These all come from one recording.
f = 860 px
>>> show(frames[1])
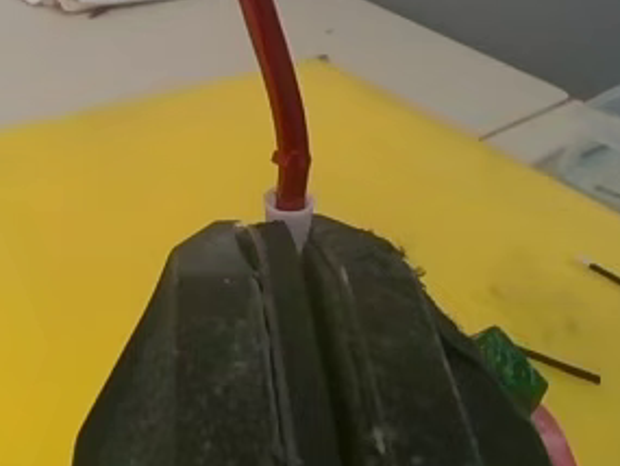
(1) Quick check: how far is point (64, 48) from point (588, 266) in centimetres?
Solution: 33.4 cm
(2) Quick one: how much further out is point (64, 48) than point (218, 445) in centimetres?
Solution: 47.3 cm
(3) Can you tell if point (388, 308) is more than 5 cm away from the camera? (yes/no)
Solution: yes
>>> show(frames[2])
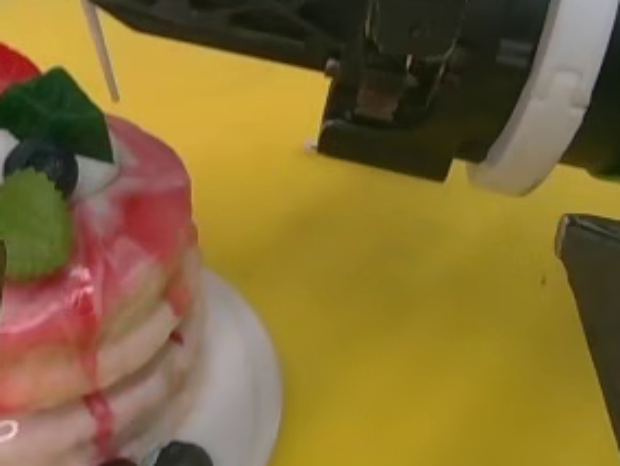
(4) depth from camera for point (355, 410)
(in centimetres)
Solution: 23.3 cm
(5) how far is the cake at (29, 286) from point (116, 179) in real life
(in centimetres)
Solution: 3.2 cm
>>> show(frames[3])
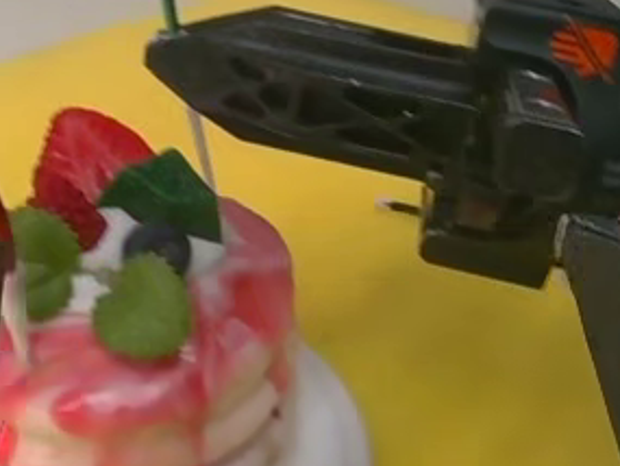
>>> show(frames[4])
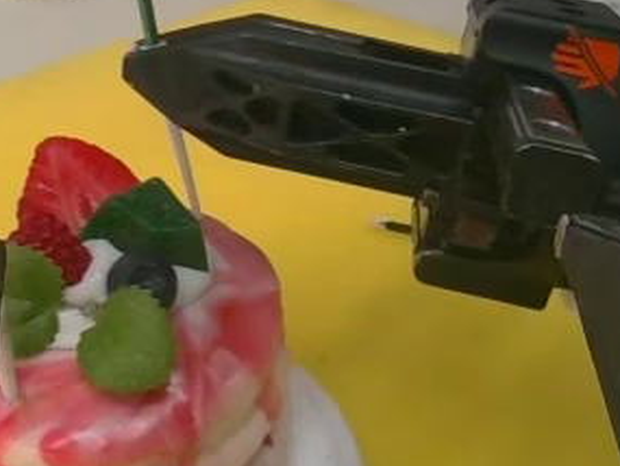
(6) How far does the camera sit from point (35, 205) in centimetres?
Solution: 19.3 cm
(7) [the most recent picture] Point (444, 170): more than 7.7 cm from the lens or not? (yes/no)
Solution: yes
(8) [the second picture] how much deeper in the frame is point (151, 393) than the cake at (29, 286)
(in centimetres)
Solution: 2.9 cm
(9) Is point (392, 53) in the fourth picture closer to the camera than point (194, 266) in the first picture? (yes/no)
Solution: no
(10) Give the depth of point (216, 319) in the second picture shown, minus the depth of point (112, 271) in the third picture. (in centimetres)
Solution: 6.3 cm
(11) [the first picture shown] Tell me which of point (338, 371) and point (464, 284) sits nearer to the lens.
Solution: point (338, 371)
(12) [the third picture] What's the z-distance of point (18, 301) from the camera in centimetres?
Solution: 16.5 cm
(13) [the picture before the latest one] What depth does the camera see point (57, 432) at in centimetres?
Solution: 16.6 cm
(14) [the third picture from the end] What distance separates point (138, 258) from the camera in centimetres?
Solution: 17.3 cm
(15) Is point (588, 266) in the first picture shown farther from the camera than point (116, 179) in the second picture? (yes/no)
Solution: yes
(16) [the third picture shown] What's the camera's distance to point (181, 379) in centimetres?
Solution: 17.0 cm
